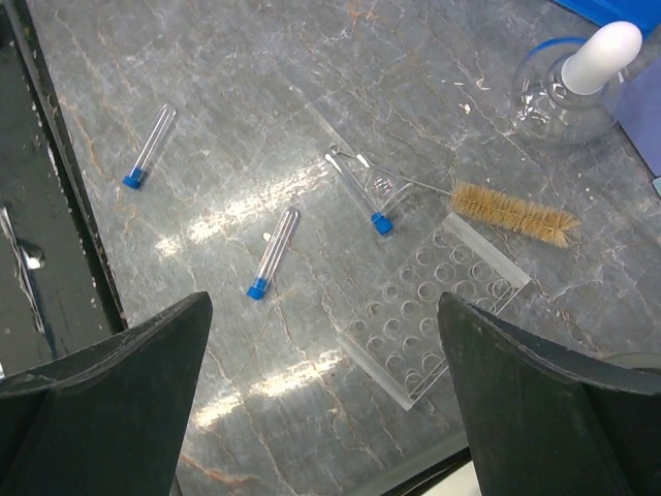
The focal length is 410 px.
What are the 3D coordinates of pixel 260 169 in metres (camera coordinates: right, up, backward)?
(-0.061, 0.071, -0.362)

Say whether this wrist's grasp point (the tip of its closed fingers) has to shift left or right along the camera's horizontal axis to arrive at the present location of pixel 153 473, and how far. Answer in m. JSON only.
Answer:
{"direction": "left", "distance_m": 0.043}

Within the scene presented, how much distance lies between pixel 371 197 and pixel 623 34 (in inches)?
7.60

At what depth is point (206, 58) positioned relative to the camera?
0.379 meters

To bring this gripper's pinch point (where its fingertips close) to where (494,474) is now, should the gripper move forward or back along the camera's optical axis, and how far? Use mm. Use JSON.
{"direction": "back", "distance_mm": 47}

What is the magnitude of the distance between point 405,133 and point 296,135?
0.312ft

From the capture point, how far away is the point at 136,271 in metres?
0.369

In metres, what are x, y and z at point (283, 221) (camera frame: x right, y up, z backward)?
(-0.039, 0.024, -0.353)

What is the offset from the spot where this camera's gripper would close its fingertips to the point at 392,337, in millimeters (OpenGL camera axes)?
(54, -51, -180)

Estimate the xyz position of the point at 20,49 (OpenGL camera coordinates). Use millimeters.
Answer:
(-317, 206, -412)

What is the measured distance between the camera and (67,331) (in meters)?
0.371

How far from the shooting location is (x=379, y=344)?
33.0 centimetres

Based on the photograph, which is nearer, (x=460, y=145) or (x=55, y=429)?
(x=55, y=429)

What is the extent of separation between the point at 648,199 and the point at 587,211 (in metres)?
0.046

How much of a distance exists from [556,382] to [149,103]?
40.9 centimetres

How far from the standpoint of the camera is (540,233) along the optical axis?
0.303m

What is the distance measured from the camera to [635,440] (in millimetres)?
56

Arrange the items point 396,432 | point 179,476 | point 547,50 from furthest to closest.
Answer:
point 179,476, point 396,432, point 547,50

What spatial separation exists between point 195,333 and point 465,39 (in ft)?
1.115

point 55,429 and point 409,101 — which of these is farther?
point 409,101

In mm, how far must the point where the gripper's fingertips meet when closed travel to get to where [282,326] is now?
206

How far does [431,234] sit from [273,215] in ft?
0.448

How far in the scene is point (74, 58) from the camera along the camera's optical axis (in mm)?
399

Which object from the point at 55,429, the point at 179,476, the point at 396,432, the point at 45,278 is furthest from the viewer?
the point at 45,278

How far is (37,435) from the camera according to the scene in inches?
2.43

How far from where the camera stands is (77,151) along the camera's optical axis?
389mm

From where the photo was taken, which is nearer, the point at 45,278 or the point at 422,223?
the point at 422,223
